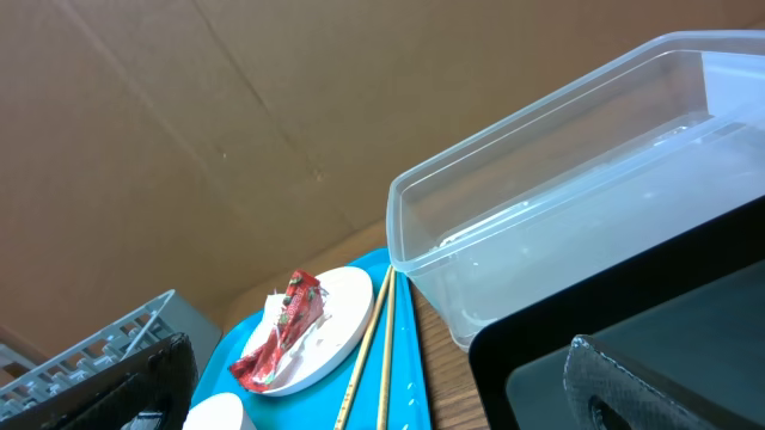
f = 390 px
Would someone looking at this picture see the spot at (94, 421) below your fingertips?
Yes.
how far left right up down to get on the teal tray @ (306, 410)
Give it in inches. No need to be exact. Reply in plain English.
About 3 inches to the left and 10 inches down.
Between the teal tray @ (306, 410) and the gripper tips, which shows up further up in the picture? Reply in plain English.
The gripper tips are further up in the picture.
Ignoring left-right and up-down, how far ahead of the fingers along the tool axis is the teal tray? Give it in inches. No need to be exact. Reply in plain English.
About 7 inches, forward only.
